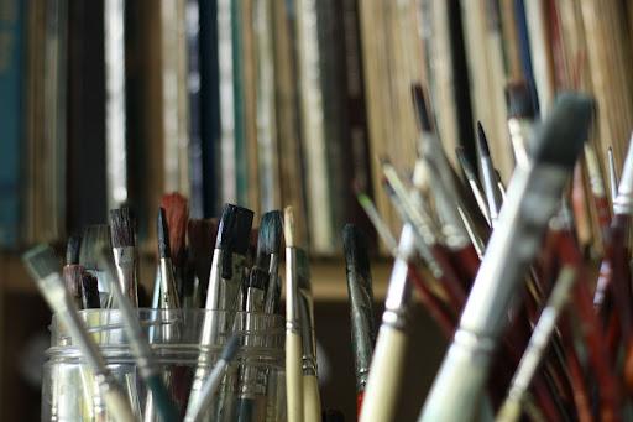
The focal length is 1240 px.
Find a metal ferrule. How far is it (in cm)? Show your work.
Position in the image: (512, 246)
Edges: (475, 332), (548, 165)
Apparent span = √((548 − 475)² + (332 − 165)²) = 182 px
Actual span ≈ 5.3 cm
Distance = focal length × actual span ÷ apparent span = 1240 × 5.3 ÷ 182 = 36.1 cm
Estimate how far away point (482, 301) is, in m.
0.365
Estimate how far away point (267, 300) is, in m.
0.507
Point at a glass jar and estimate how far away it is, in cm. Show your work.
Position in the image: (173, 361)
Edges: (45, 369), (282, 359)
Apparent span = √((282 − 45)² + (369 − 359)²) = 237 px
Actual span ≈ 9.3 cm
Distance = focal length × actual span ÷ apparent span = 1240 × 9.3 ÷ 237 = 48.7 cm
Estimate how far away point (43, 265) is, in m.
0.432
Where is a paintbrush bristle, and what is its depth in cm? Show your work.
Position in the image: (564, 130)
Edges: (547, 162), (584, 94)
Apparent span = √((584 − 547)² + (162 − 94)²) = 77 px
Actual span ≈ 2.2 cm
Distance = focal length × actual span ÷ apparent span = 1240 × 2.2 ÷ 77 = 35.4 cm
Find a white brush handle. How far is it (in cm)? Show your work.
Position in the image: (385, 376)
Edges: (375, 421), (395, 328)
Apparent span = √((395 − 375)² + (421 − 328)²) = 95 px
Actual span ≈ 3.1 cm
Distance = focal length × actual span ÷ apparent span = 1240 × 3.1 ÷ 95 = 40.5 cm
